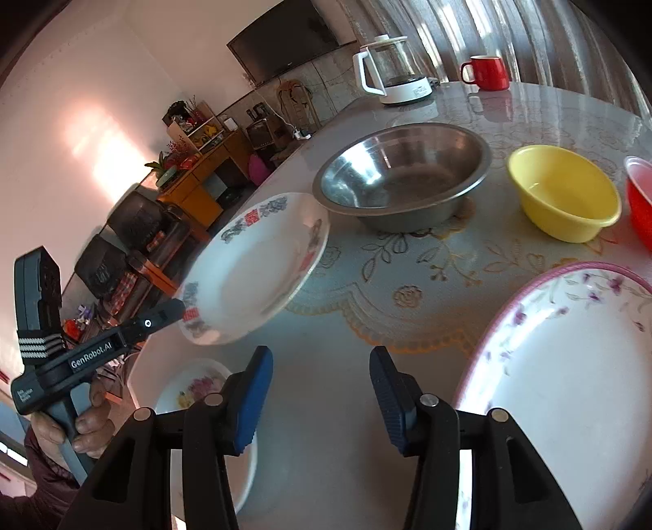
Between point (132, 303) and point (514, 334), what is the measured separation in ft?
8.695

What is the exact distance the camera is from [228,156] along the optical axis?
8.136ft

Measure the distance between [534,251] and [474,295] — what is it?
73mm

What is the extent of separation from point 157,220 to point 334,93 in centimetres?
218.2

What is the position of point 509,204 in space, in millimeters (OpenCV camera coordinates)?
(185, -78, 184)

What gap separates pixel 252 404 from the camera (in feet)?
0.268

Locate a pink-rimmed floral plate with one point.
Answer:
(571, 387)

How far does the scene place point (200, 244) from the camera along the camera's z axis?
2628mm

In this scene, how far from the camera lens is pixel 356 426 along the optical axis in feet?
0.478

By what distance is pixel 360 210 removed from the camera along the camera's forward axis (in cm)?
19.0

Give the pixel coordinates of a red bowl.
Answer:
[640, 196]

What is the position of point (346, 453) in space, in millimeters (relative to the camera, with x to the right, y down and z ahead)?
(18, 110, 136)

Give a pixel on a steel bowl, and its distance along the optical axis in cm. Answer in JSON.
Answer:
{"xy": [404, 175], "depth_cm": 26.0}

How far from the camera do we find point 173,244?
225.1 centimetres

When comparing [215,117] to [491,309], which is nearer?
[491,309]

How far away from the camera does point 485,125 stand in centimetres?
27.7

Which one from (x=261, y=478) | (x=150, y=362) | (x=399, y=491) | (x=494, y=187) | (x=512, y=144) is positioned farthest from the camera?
(x=150, y=362)

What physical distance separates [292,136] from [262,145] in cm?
40.7

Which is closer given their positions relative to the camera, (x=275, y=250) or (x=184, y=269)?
(x=275, y=250)

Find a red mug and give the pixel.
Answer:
(489, 71)

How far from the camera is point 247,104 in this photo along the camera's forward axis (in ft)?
6.847

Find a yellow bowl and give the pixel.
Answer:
(567, 192)
